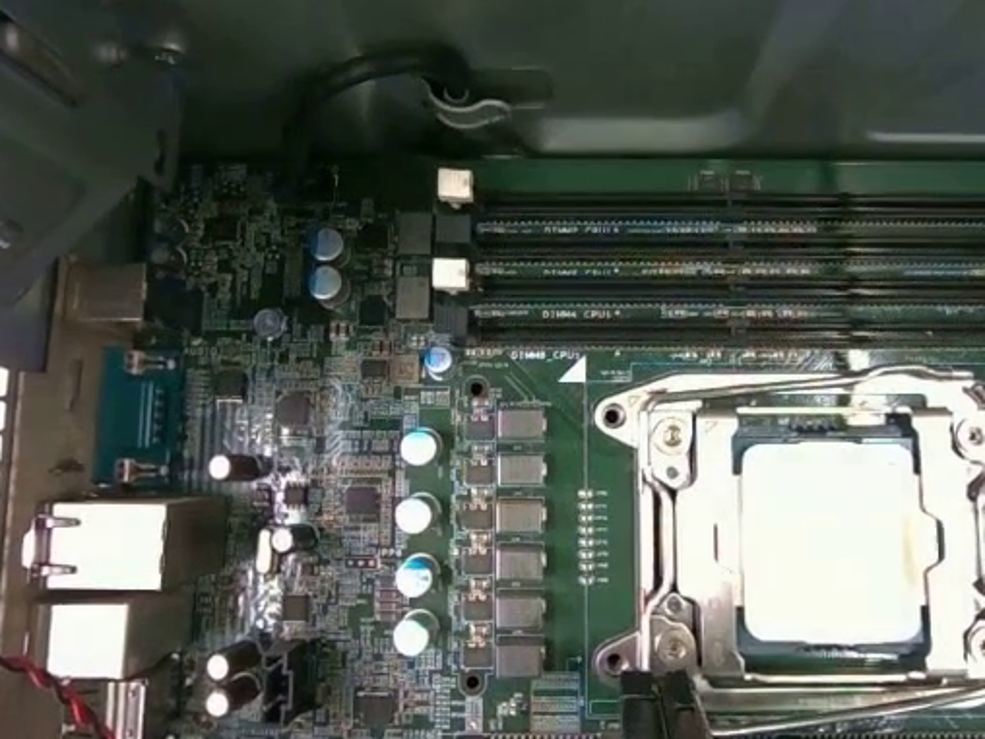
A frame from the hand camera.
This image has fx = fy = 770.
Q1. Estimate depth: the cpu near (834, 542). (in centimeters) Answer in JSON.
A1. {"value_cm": 16.8}

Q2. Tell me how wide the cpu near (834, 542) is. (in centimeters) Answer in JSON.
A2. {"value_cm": 4.4}

